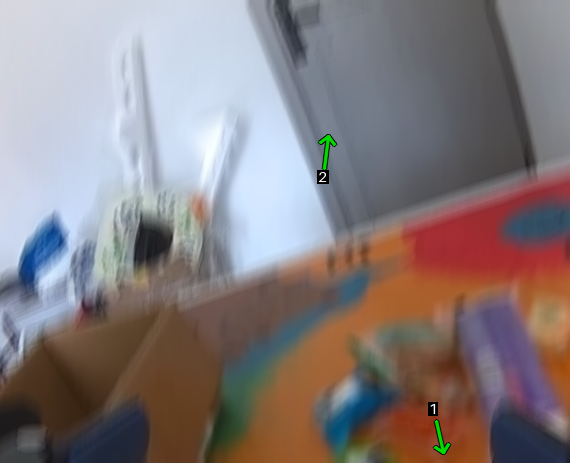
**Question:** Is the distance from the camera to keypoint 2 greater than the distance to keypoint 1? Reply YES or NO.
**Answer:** YES

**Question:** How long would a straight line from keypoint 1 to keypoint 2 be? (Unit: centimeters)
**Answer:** 173.9 cm

